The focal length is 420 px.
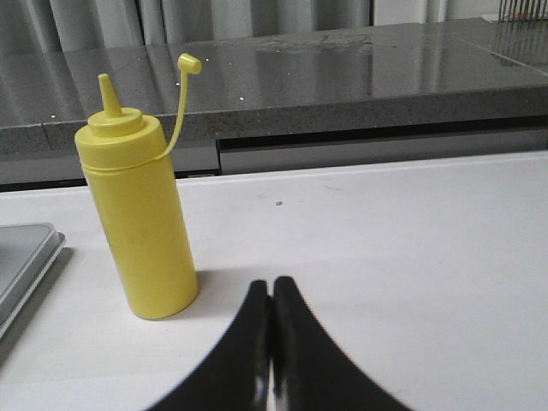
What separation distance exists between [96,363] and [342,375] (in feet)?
1.035

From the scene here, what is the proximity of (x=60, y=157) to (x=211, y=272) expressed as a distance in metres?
0.334

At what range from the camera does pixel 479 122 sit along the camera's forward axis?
59.2cm

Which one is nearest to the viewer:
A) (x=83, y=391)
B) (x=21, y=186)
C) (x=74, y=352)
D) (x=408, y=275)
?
(x=83, y=391)

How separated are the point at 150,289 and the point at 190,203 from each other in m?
0.209

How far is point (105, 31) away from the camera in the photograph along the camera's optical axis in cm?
110.2

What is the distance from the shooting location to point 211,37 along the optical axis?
1.165 meters

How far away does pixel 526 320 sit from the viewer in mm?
332

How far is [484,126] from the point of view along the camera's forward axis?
1.950ft

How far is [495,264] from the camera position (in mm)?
393

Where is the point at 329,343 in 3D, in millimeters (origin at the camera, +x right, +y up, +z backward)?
(11, -28, -81)

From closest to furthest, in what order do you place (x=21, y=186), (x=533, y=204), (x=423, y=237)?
(x=423, y=237)
(x=533, y=204)
(x=21, y=186)

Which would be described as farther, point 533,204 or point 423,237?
point 533,204

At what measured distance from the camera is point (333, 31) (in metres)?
1.055

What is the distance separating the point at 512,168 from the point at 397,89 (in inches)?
7.08

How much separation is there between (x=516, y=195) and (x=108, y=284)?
45.9 centimetres

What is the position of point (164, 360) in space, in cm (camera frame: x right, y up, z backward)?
(-8.2, -12.7, -32.7)

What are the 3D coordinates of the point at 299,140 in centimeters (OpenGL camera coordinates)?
(4.0, 7.9, -61.0)

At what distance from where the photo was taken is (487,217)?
0.461 m

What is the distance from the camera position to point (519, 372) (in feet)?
0.960

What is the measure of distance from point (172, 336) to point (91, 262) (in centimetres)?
15.6

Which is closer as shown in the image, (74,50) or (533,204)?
(533,204)

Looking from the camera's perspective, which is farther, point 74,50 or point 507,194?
point 74,50
